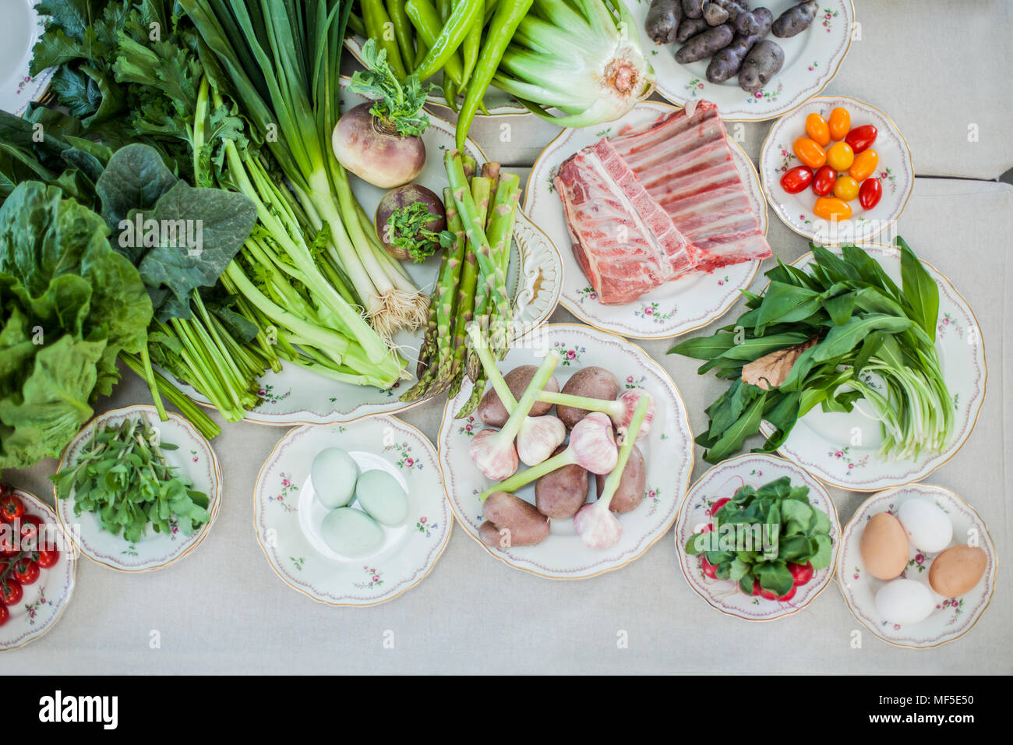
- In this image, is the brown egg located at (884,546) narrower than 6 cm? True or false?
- true
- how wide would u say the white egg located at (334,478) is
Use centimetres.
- 4.2 cm
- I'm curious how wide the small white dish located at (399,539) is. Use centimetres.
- 17.0 cm
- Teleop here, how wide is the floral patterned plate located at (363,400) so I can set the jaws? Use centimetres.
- 28.7 cm
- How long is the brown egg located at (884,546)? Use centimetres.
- 5.9 cm
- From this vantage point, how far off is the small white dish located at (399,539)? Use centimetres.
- 74.0 cm
